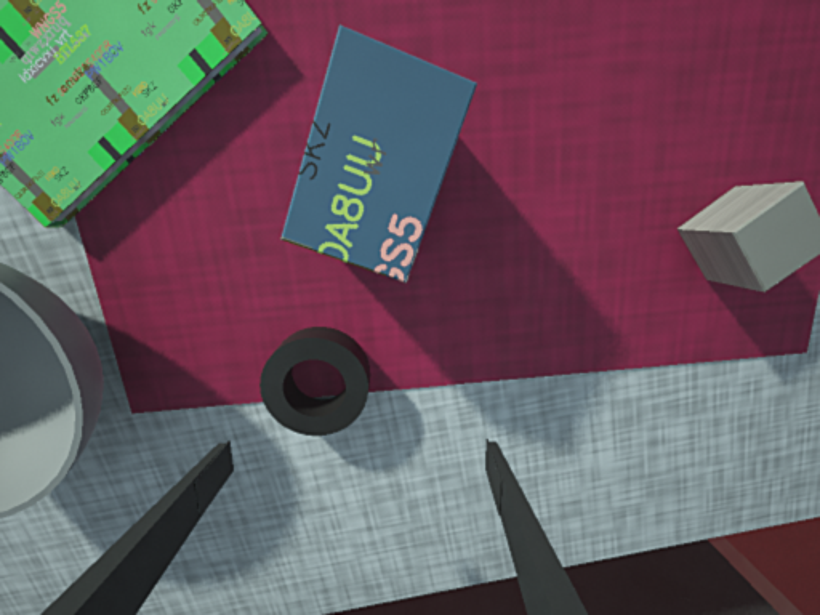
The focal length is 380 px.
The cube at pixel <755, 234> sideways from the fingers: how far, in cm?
right by 17.2
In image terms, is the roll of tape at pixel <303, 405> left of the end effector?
Yes.
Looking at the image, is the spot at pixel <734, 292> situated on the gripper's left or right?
right
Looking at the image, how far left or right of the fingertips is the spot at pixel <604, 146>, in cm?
right by 11.6
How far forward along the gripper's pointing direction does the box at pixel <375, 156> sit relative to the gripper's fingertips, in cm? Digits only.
0.8
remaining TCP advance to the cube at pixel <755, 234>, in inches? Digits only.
1.7
